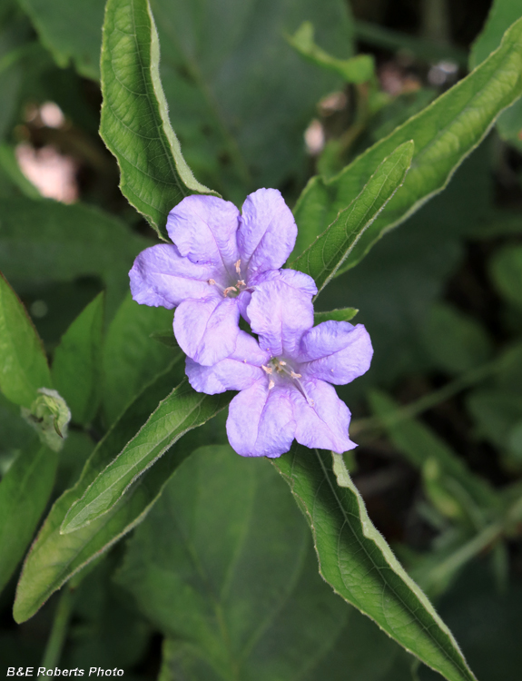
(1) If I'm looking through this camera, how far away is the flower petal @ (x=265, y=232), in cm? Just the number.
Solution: 22.1
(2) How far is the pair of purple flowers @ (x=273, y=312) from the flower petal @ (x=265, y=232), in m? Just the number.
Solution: 0.021
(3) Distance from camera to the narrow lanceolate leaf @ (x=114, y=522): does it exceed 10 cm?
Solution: yes
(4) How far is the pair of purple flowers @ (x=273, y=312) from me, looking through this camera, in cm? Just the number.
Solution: 21.3
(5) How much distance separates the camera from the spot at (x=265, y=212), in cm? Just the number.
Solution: 22.0
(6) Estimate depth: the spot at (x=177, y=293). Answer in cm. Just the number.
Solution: 21.7
